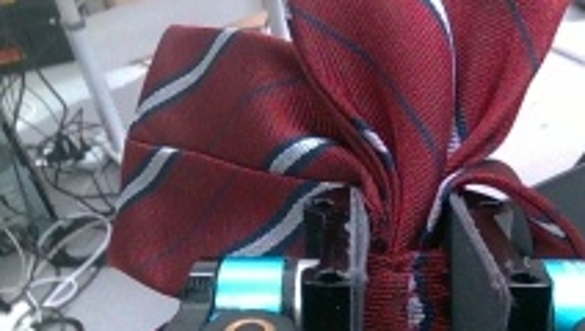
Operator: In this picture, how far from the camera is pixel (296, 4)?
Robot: Roughly 9.1 centimetres.
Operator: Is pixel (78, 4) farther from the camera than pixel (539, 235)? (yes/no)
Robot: Yes.
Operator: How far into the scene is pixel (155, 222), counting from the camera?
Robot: Roughly 9.7 centimetres.
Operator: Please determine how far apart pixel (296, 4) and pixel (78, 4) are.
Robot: Roughly 153.0 centimetres.
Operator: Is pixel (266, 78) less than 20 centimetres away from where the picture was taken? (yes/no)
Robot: Yes.
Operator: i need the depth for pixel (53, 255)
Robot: Roughly 146.5 centimetres.
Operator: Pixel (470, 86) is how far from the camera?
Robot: Roughly 9.2 centimetres.
